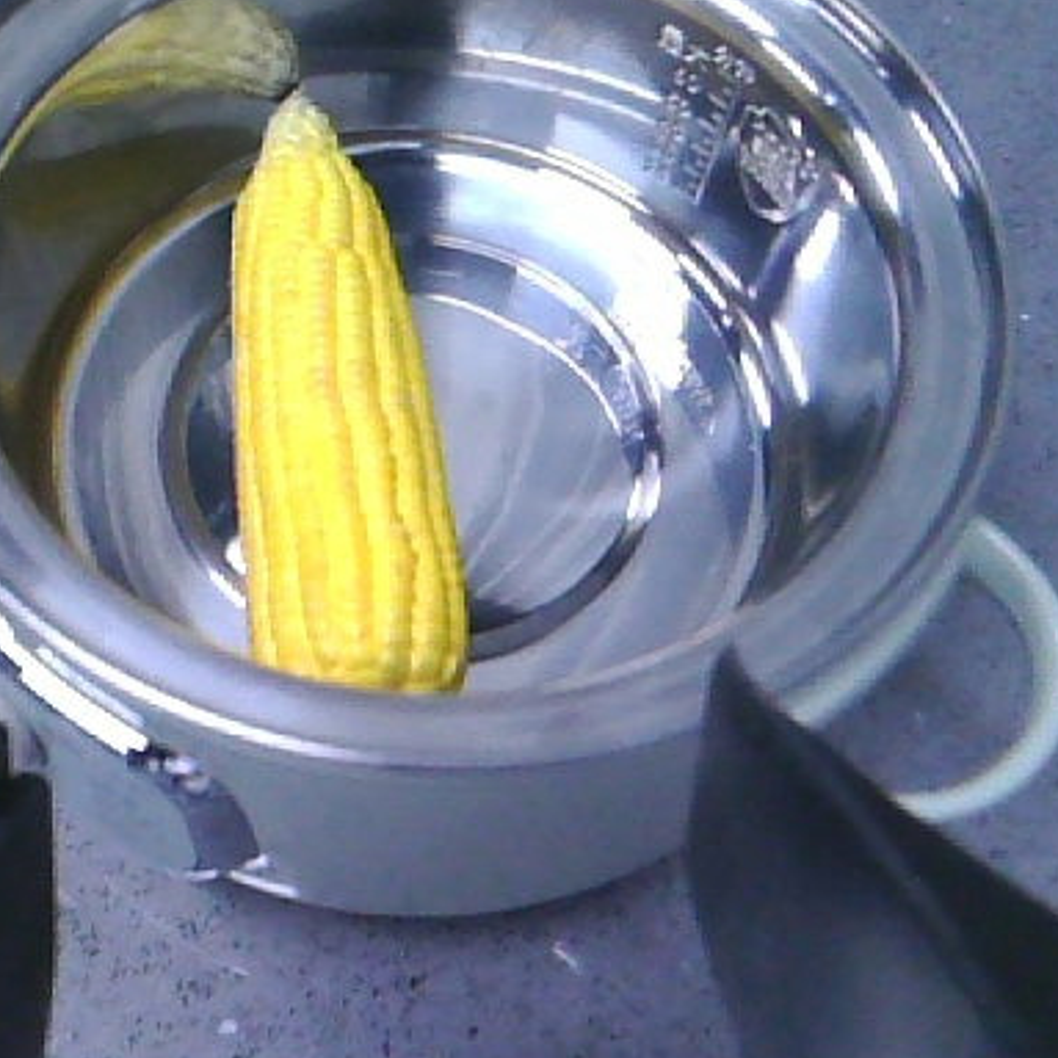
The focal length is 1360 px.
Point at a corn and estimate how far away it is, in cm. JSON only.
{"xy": [349, 526], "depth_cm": 29.2}
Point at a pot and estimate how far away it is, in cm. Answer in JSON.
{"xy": [691, 219], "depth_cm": 36.1}
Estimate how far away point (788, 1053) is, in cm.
9.6
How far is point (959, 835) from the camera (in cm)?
36.3
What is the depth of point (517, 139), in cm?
37.7
